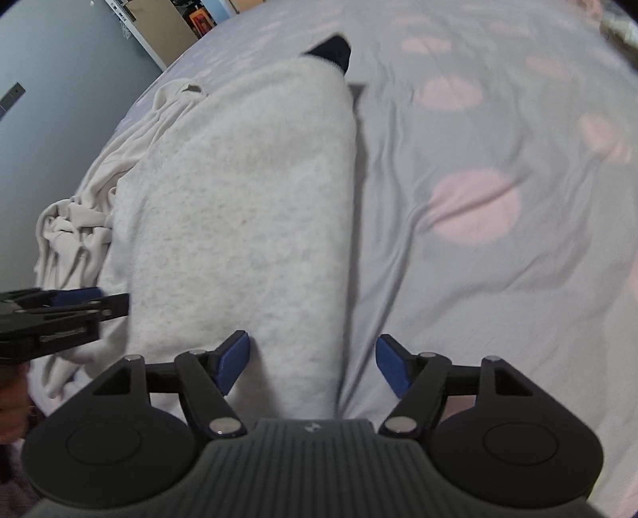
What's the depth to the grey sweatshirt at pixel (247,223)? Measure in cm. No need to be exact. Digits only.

18

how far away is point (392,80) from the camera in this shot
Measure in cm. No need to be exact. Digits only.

28

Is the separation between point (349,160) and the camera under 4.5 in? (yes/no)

no

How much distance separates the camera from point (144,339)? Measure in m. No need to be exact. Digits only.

0.15

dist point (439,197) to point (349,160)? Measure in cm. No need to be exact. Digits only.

7

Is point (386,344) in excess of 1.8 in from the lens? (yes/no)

yes

